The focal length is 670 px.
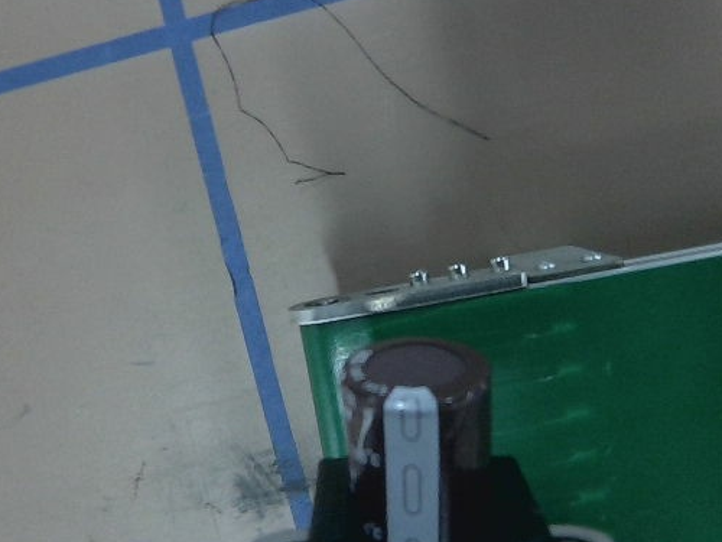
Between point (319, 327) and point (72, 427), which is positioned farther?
point (72, 427)

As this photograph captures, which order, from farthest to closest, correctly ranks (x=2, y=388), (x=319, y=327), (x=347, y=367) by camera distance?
1. (x=2, y=388)
2. (x=319, y=327)
3. (x=347, y=367)

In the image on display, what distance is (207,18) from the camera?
291mm

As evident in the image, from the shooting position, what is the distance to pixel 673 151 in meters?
0.287

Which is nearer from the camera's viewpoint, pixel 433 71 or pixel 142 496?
pixel 433 71

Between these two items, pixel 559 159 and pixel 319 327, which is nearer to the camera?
pixel 319 327

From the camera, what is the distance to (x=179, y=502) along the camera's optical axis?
31.1 cm

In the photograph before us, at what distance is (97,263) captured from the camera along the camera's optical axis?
11.92 inches

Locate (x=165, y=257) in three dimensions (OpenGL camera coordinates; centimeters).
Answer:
(-8.8, 0.6, -30.1)

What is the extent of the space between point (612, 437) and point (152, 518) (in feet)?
0.683

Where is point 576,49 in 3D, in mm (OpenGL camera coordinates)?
(93, 95, -286)

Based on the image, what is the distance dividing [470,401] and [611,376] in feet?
0.400

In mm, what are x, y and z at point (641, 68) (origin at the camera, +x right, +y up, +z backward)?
(121, 87, -285)

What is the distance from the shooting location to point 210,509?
0.311 metres

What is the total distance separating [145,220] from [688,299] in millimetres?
223

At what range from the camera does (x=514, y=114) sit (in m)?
0.289

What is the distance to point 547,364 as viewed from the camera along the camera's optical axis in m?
0.232

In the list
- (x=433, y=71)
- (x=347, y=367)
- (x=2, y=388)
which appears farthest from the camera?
(x=2, y=388)

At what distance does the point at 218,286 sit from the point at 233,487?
0.093m

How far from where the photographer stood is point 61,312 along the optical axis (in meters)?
0.306

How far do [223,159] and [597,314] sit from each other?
0.170m

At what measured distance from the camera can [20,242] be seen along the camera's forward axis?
303mm

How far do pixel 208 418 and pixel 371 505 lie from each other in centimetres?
18.7
